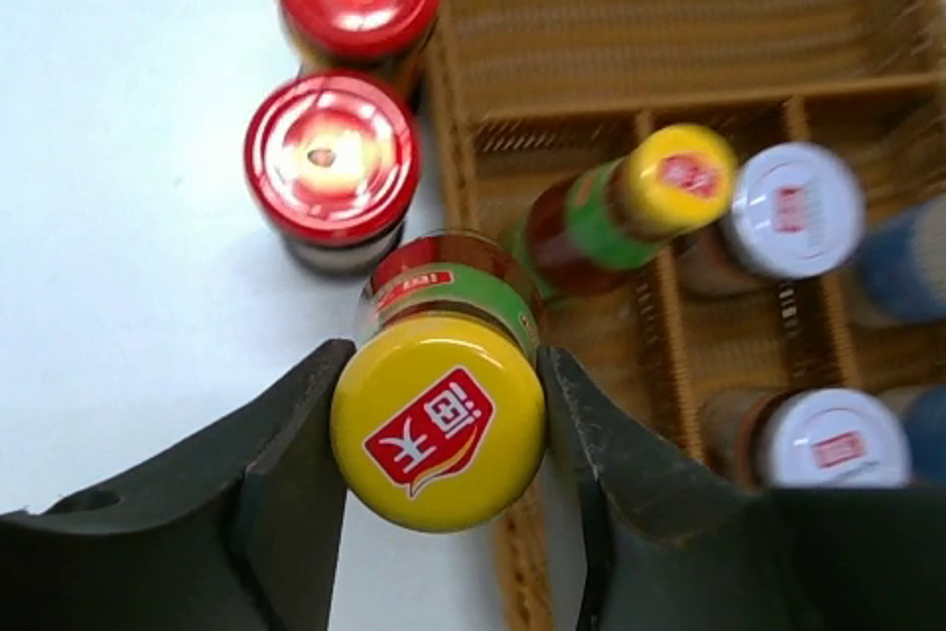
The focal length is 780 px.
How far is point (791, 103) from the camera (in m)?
0.405
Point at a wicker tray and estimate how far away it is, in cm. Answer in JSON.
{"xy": [757, 2], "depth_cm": 46.8}
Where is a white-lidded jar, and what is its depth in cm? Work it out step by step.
Position in the image: (793, 227)
Opposite edges: (753, 158), (780, 279)
Span in pixels = √((780 − 753)² + (279 − 158)²) = 124 px
Physical span ≈ 5.6 cm
Distance = focal length × physical span / span in pixels = 780 × 5.6 / 124 = 35.2 cm
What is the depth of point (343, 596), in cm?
39.6
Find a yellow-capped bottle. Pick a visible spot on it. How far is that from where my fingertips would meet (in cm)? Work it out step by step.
Where the fingertips would meet: at (445, 362), depth ≈ 14.9 cm
Yellow-capped bottle: at (438, 407), depth ≈ 11.3 cm
Ahead = object depth − fingertip depth = 11.3 − 14.9 = -3.6 cm
Right of the fingertips ≈ 0.0 cm
Down from the fingertips ≈ 0.2 cm
Straight-line distance = √(ahead² + right² + down²) = √((-3.6)² + 0.0² + 0.2²) = 3.6 cm
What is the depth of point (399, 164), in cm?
29.3
